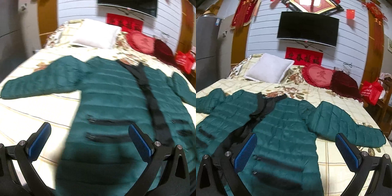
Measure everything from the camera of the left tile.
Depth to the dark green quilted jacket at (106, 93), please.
The camera is 274 mm from the dark green quilted jacket at (106, 93).
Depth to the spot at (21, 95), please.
The camera is 257 mm from the spot at (21, 95).
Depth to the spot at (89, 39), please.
The camera is 711 mm from the spot at (89, 39).
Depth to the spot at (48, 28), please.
The camera is 885 mm from the spot at (48, 28).
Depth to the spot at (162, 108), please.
The camera is 254 mm from the spot at (162, 108).
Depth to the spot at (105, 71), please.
The camera is 362 mm from the spot at (105, 71).
